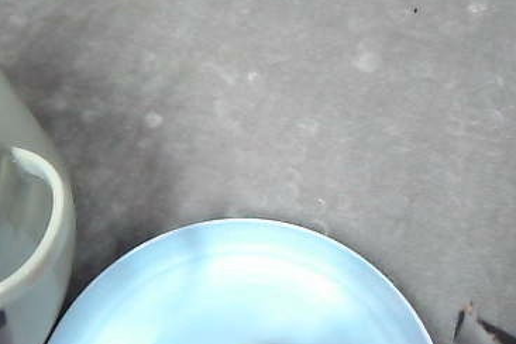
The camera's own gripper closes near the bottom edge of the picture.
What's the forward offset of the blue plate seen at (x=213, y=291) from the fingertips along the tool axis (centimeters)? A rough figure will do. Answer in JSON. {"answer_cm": 19}
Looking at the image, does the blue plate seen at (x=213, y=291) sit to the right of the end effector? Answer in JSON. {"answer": false}
